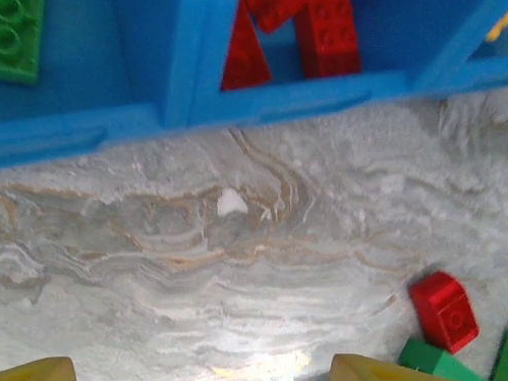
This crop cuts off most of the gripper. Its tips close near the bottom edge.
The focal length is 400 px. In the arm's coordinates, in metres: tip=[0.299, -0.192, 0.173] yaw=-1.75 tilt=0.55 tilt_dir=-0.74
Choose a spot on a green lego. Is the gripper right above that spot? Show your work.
Green lego: at (8, 8)
Going straight down, the gripper lands at: (120, 288)
Gap right in the image: about -0.059 m
Gap up in the image: about 0.148 m
Image right, in the arm's axes = (cos(yaw), sin(yaw)) = (cos(-1.75), sin(-1.75)) = (-0.178, -0.984)
Image up, in the arm's axes = (-sin(yaw), cos(yaw)) = (0.984, -0.178)
Move = gap right * image right + gap up * image up = -0.059 * (-0.178, -0.984) + 0.148 * (0.984, -0.178) = (0.156, 0.032) m
Goal = tip + move = (0.299, -0.192) + (0.156, 0.032) = (0.455, -0.160) m
Distance to move = sqrt(0.156^2 + 0.032^2) = 0.159 m
Lined up (within 0.02 m)? 0.159 >= 0.02, so no
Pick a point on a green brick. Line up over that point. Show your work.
Green brick: at (421, 357)
Going straight down, the gripper lands at: (120, 288)
Gap right in the image: about 0.219 m
Gap up in the image: about -0.060 m
Image right, in the arm's axes = (cos(yaw), sin(yaw)) = (cos(-1.75), sin(-1.75)) = (-0.178, -0.984)
Image up, in the arm's axes = (-sin(yaw), cos(yaw)) = (0.984, -0.178)
Move = gap right * image right + gap up * image up = 0.219 * (-0.178, -0.984) + (-0.060) * (0.984, -0.178) = (-0.098, -0.205) m
Goal = tip + move = (0.299, -0.192) + (-0.098, -0.205) = (0.201, -0.397) m
Distance to move = sqrt((-0.098)^2 + (-0.205)^2) = 0.227 m
Lined up already (within 0.02 m)? 0.227 >= 0.02, so no
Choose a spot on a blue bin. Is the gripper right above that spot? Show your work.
Blue bin: at (134, 51)
Going straight down, the gripper lands at: (120, 288)
Gap right in the image: about 0.003 m
Gap up in the image: about 0.129 m
Image right, in the arm's axes = (cos(yaw), sin(yaw)) = (cos(-1.75), sin(-1.75)) = (-0.178, -0.984)
Image up, in the arm's axes = (-sin(yaw), cos(yaw)) = (0.984, -0.178)
Move = gap right * image right + gap up * image up = 0.003 * (-0.178, -0.984) + 0.129 * (0.984, -0.178) = (0.126, -0.026) m
Goal = tip + move = (0.299, -0.192) + (0.126, -0.026) = (0.425, -0.218) m
Distance to move = sqrt(0.126^2 + (-0.026)^2) = 0.129 m
Lined up (within 0.02 m)? 0.129 >= 0.02, so no
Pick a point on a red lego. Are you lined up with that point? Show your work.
Red lego: at (440, 298)
Going straight down, the gripper lands at: (120, 288)
Gap right in the image: about 0.232 m
Gap up in the image: about -0.016 m
Image right, in the arm's axes = (cos(yaw), sin(yaw)) = (cos(-1.75), sin(-1.75)) = (-0.178, -0.984)
Image up, in the arm's axes = (-sin(yaw), cos(yaw)) = (0.984, -0.178)
Move = gap right * image right + gap up * image up = 0.232 * (-0.178, -0.984) + (-0.016) * (0.984, -0.178) = (-0.057, -0.225) m
Goal = tip + move = (0.299, -0.192) + (-0.057, -0.225) = (0.242, -0.417) m
Distance to move = sqrt((-0.057)^2 + (-0.225)^2) = 0.232 m
Lined up (within 0.02 m)? 0.232 >= 0.02, so no
